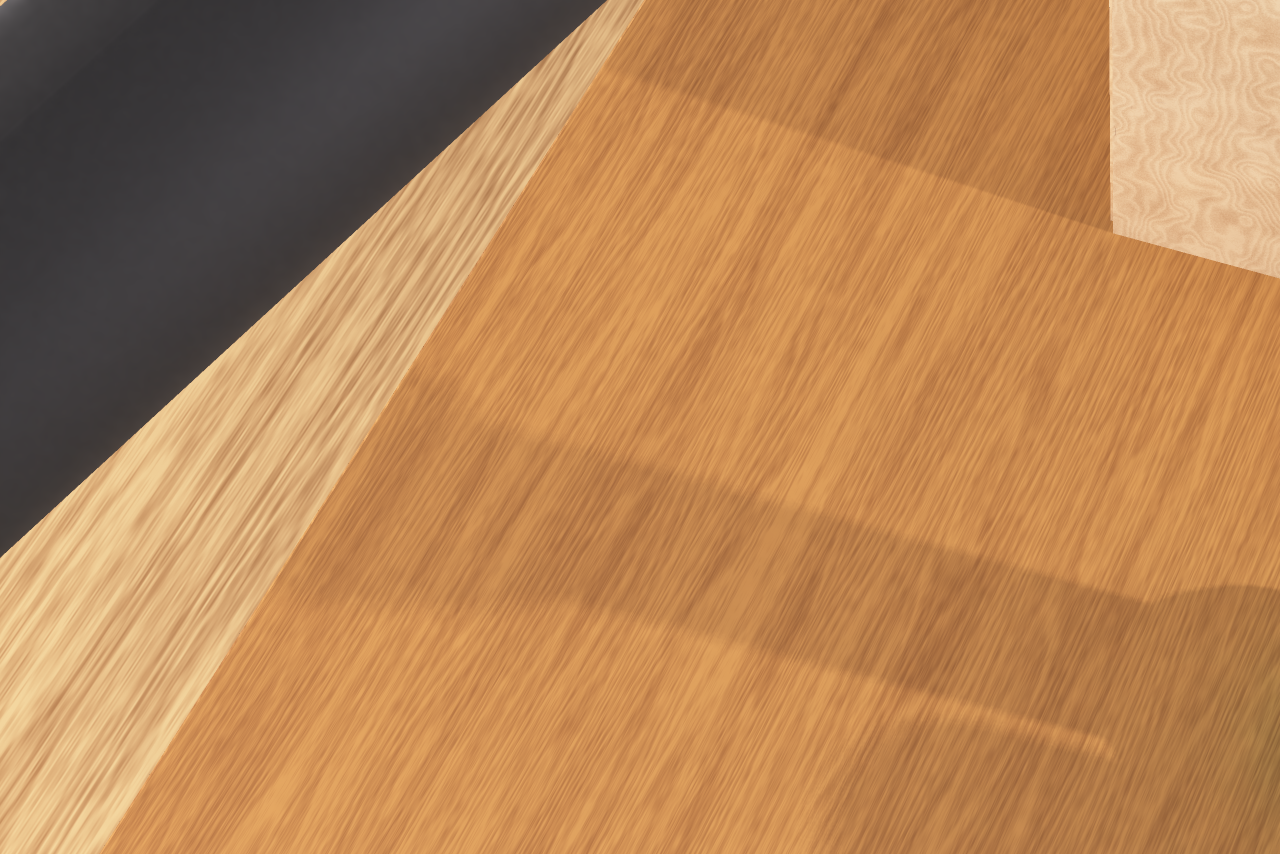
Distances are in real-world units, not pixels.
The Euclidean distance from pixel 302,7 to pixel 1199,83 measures 718 millimeters.
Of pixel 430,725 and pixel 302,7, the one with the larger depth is pixel 430,725.
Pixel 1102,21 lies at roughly 1178 millimeters from the camera.
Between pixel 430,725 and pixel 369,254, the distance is 1147 millimeters.
